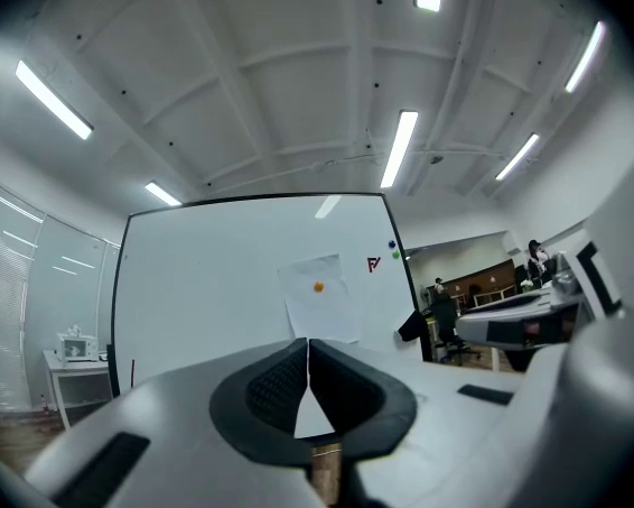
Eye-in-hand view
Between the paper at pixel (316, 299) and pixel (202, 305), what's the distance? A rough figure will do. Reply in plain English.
~0.4 metres
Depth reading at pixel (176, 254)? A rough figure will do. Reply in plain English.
Close to 0.5 metres.
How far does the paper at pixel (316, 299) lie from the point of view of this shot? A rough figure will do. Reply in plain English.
0.6 metres, roughly.
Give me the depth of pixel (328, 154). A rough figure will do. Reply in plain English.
Looks like 3.0 metres.
